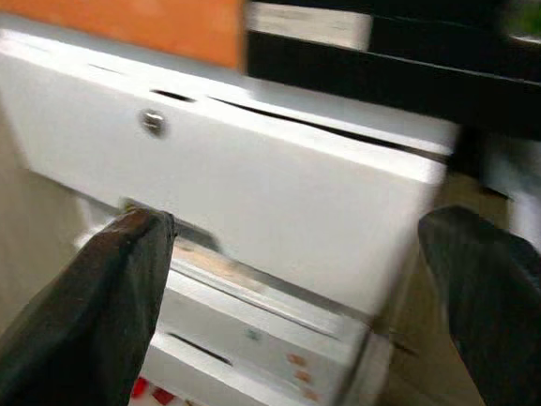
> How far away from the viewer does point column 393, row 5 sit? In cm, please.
Around 19.4 cm.
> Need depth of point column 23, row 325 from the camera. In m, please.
Around 0.057 m.
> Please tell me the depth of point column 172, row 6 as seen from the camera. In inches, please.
Around 9.9 in.
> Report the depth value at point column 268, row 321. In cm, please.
Around 44.5 cm.
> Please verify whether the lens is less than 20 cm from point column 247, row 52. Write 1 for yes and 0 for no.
0
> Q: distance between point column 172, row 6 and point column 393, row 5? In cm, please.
Around 14.5 cm.
